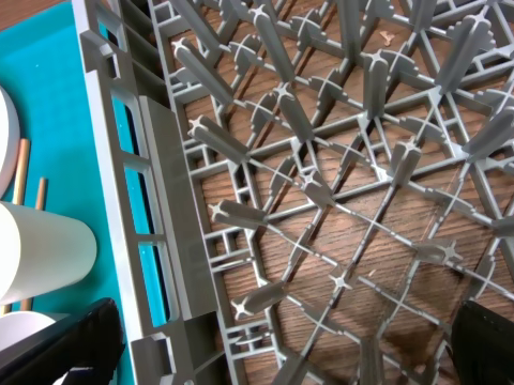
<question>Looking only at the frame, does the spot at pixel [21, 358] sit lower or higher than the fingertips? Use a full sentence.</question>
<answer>The spot at pixel [21, 358] is lower in the frame.</answer>
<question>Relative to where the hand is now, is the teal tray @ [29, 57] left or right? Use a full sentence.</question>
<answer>In this image, the teal tray @ [29, 57] sits on the gripper's left.</answer>
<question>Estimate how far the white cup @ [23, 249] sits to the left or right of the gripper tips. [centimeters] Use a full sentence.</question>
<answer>I need to move sideways to line up with the white cup @ [23, 249], and the move is 17.1 centimeters to the left.</answer>
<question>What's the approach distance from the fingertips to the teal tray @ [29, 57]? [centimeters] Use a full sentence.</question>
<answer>The forward offset of the teal tray @ [29, 57] from the gripper's fingertips along the gripper's axis is 31.5 centimeters.</answer>
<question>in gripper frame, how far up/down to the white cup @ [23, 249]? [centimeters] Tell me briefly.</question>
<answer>The gripper should go 5.6 centimeters down.</answer>
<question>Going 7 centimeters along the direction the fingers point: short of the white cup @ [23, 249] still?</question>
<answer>Yes.</answer>
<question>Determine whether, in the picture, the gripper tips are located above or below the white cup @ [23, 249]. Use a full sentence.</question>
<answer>In the picture, the gripper tips are below the white cup @ [23, 249].</answer>
